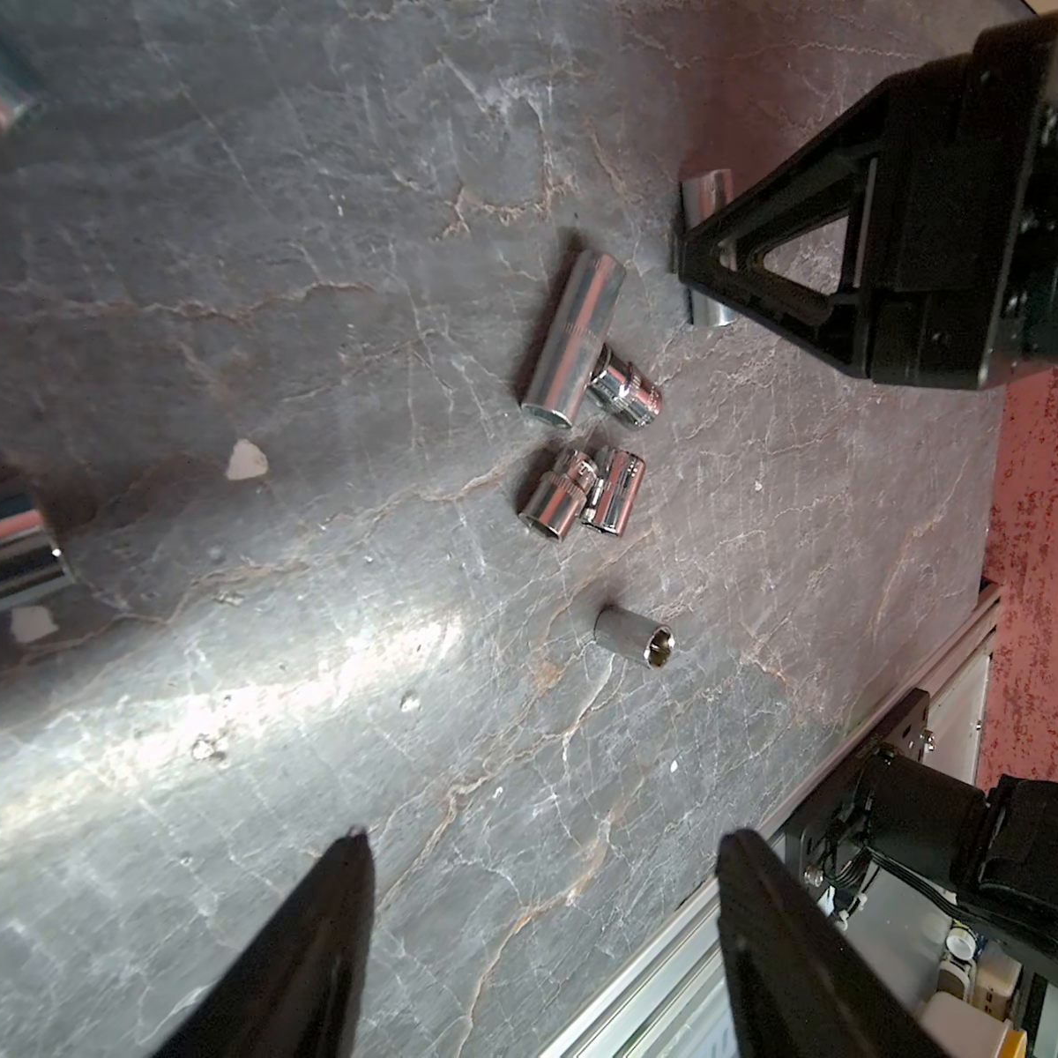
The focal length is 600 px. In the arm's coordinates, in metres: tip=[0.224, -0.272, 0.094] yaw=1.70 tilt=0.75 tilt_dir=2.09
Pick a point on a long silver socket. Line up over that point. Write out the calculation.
Long silver socket: at (572, 346)
Where the gripper would land: (337, 677)
Error right in the image ≈ 0.069 m
Error up in the image ≈ 0.081 m
Image right, in the arm's axes = (cos(yaw), sin(yaw)) = (cos(1.70), sin(1.70)) = (-0.129, 0.992)
Image up, in the arm's axes = (-sin(yaw), cos(yaw)) = (-0.992, -0.129)
Move = error right · image right + error up · image up = 0.069 · (-0.129, 0.992) + 0.081 · (-0.992, -0.129) = (-0.089, 0.058) m
Goal = tip + move = (0.224, -0.272) + (-0.089, 0.058) = (0.135, -0.214) m
Length of the move = √((-0.089)² + 0.058²) = 0.106 m
Lined up already (within 0.02 m)? 0.106 ≥ 0.02, so no
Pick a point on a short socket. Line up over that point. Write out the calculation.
Short socket: at (561, 497)
Where the gripper would land: (337, 677)
Error right in the image ≈ 0.066 m
Error up in the image ≈ 0.040 m
Image right, in the arm's axes = (cos(yaw), sin(yaw)) = (cos(1.70), sin(1.70)) = (-0.129, 0.992)
Image up, in the arm's axes = (-sin(yaw), cos(yaw)) = (-0.992, -0.129)
Move = error right · image right + error up · image up = 0.066 · (-0.129, 0.992) + 0.040 · (-0.992, -0.129) = (-0.048, 0.060) m
Goal = tip + move = (0.224, -0.272) + (-0.048, 0.060) = (0.176, -0.212) m
Length of the move = √((-0.048)² + 0.060²) = 0.077 m
Lined up already (within 0.02 m)? 0.077 ≥ 0.02, so no
